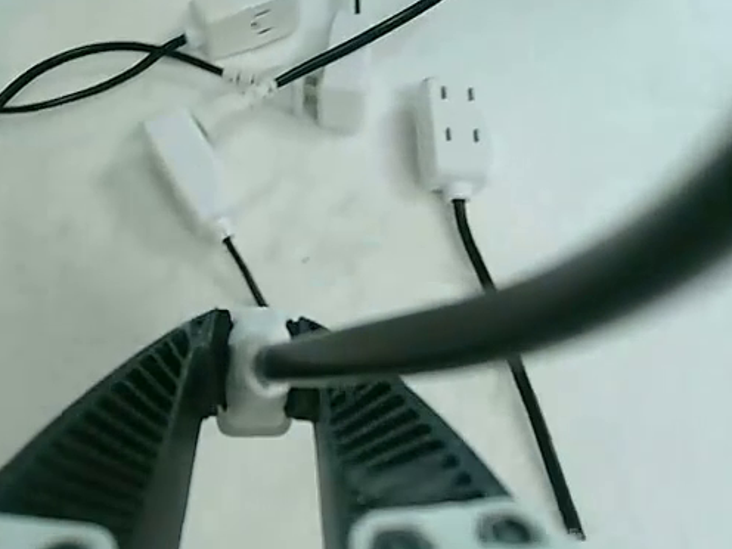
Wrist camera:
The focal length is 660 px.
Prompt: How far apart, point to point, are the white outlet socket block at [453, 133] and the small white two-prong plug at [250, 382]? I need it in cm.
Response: Looks like 19.0 cm.

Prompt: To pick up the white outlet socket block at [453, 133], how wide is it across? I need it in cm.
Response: 2.9 cm, roughly.

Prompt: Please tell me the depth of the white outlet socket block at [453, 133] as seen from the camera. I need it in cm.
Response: Looks like 27.8 cm.

